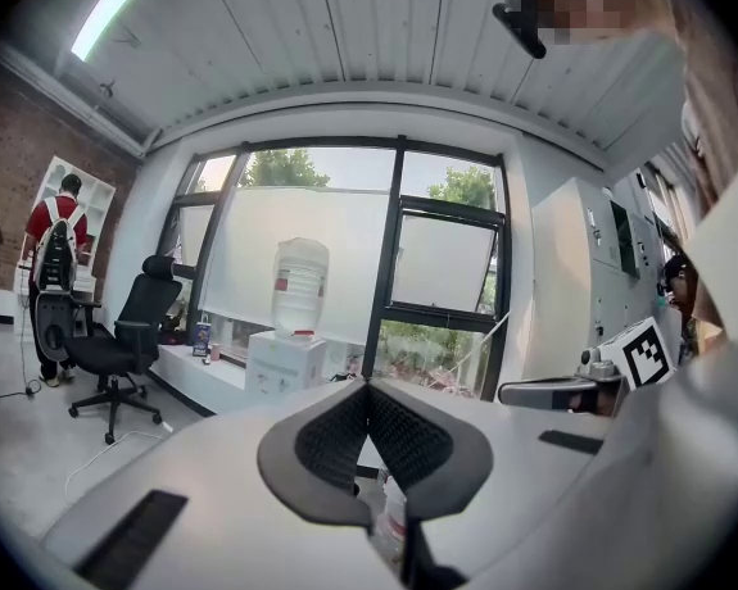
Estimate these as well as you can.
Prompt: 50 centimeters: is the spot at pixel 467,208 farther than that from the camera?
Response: Yep

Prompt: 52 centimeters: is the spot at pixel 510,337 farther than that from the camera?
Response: Yep

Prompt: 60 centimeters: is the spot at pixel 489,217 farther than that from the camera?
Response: Yep

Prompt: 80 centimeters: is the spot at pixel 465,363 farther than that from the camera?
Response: Yep

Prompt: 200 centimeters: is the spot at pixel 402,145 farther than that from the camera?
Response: Nope

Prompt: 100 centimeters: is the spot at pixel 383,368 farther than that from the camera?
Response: Yep

